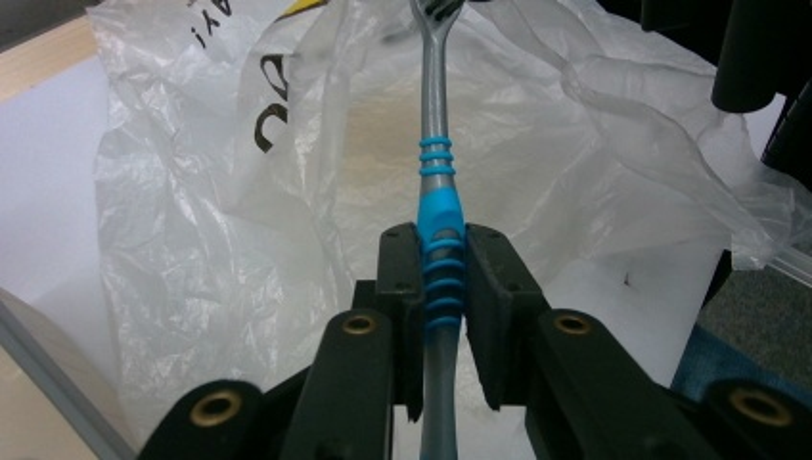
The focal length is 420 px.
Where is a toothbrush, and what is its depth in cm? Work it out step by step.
Pixel: (441, 225)
Edges: (418, 230), (464, 229)
Size in the image = √((464 - 418)² + (230 - 229)²) = 46 px
Real size ≈ 1.2 cm
Distance from the camera = focal length · real size / size in the image = 420 · 1.2 / 46 = 11.0 cm
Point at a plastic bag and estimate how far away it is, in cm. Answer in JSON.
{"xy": [209, 253], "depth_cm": 24.8}
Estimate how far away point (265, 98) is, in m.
0.21
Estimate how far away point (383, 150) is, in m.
0.32
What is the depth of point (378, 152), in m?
0.31
